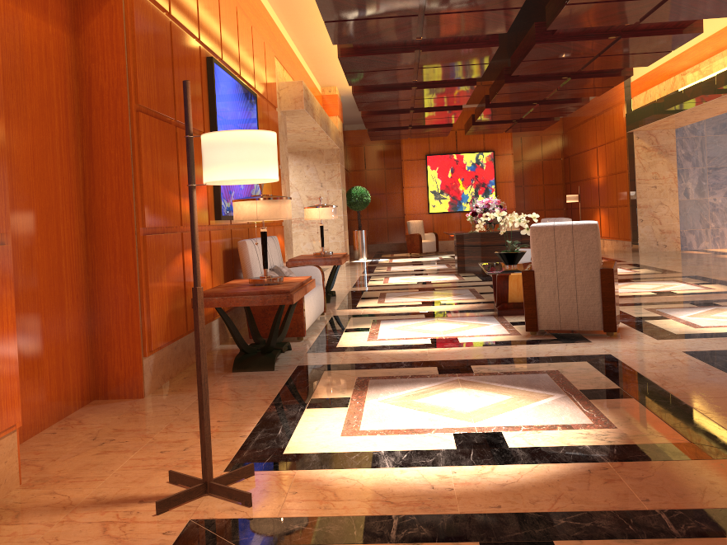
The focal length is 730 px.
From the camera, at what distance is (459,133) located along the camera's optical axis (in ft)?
69.6

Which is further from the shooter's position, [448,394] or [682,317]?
[682,317]

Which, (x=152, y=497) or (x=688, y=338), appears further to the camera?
(x=688, y=338)

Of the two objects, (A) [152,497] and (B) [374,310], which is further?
(B) [374,310]

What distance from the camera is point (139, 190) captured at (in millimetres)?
4658

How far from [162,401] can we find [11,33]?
90.9 inches

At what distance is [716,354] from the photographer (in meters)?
5.22

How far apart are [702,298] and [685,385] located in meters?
4.26

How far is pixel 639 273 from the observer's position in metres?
11.6

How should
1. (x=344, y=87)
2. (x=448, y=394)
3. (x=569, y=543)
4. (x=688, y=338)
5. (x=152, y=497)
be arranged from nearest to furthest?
(x=569, y=543) → (x=152, y=497) → (x=448, y=394) → (x=688, y=338) → (x=344, y=87)

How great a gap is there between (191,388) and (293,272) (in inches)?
125

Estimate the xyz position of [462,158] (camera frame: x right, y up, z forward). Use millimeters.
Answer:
(2894, 3317, 21204)

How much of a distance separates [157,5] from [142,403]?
2.80 m

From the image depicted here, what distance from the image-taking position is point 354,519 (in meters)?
2.67

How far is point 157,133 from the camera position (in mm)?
4982

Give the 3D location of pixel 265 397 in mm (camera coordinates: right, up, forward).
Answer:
(-607, -771, 4576)

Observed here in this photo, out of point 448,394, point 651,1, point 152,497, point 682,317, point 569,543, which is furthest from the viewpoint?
point 651,1

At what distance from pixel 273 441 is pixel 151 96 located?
256 cm

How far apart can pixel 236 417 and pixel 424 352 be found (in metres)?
2.07

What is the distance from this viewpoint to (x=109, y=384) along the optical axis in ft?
15.4

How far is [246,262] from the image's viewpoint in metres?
6.66

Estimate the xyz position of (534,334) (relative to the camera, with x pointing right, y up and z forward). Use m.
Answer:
(1.46, -0.53, 6.32)

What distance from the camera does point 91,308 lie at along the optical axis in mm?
4668
